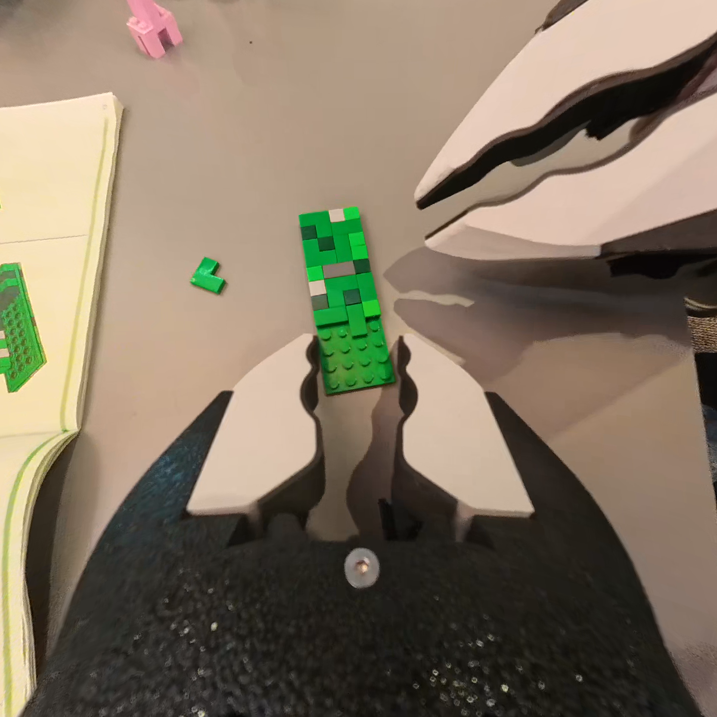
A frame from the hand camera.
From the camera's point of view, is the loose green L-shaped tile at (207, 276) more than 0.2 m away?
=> no
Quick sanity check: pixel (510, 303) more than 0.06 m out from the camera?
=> yes
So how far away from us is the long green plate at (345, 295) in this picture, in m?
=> It's roughly 0.147 m from the lens.
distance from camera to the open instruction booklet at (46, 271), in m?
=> Around 0.155 m.
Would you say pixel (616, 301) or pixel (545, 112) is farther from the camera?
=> Pixel (616, 301), by depth.
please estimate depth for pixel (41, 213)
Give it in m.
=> 0.164 m.
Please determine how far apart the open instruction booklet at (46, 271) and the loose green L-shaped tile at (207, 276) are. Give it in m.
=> Looks like 0.083 m.
